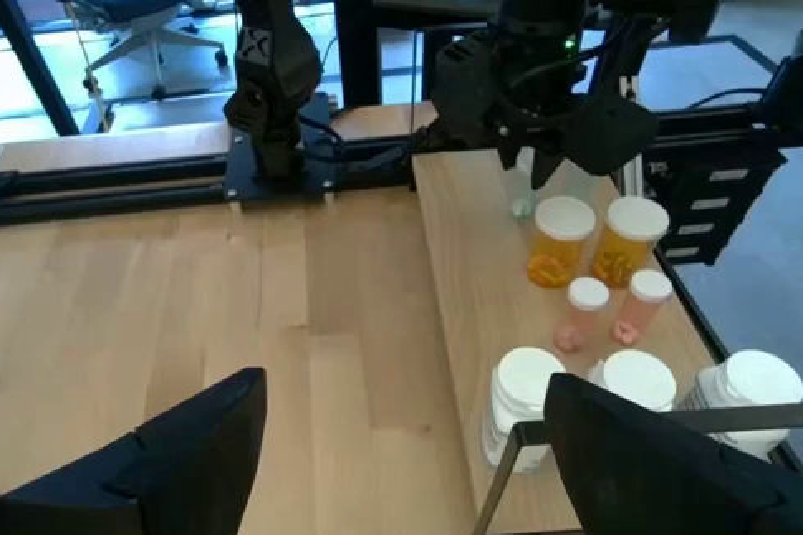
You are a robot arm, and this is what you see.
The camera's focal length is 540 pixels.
If a laser pointer held at the round cap at pixel (565, 221) put its dot on the white bottle at pixel (754, 380), in which direction across the image was it shining, right or left?
A. right
B. left
A

After turning the printed photo 360 degrees, which side of the round cap at pixel (565, 221) is the white bottle at pixel (754, 380) on, left or right?
A. left
B. right
B

